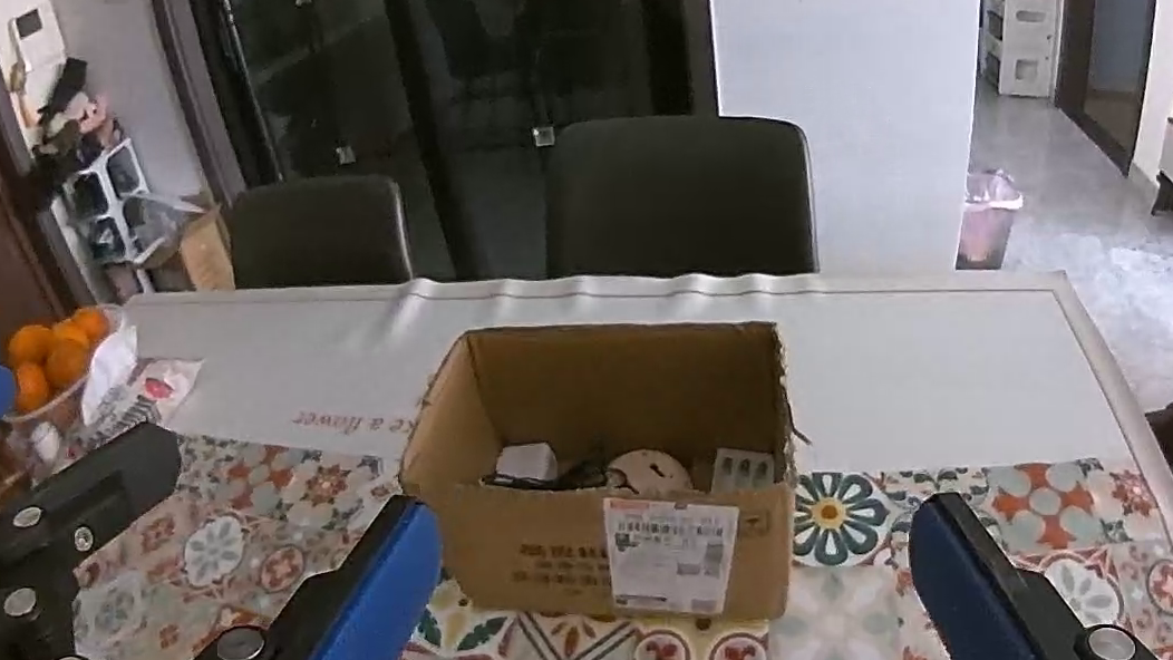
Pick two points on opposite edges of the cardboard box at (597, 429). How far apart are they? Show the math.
Real size ~ 20.6 cm
Opposite edges: (597, 326), (597, 615)
Apparent size = 615 - 326 = 289 px
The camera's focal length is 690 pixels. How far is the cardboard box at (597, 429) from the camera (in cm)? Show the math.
Distance from the camera = focal length * real size / apparent size = 690 * 20.6 / 289 = 49.2 cm
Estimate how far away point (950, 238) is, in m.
1.665
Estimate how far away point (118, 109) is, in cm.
162.2
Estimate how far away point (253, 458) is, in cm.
61.8
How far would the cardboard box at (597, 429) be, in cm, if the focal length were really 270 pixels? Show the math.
Distance from the camera = focal length * real size / apparent size = 270 * 20.6 / 289 = 19.2 cm
